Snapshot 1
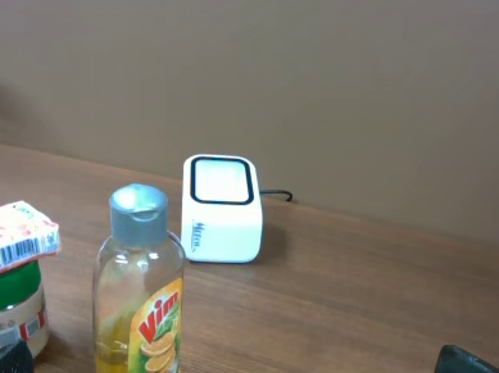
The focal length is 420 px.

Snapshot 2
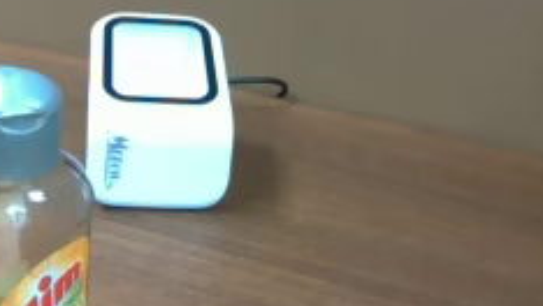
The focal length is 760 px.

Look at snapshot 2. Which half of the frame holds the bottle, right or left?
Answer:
left
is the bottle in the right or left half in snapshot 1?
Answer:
left
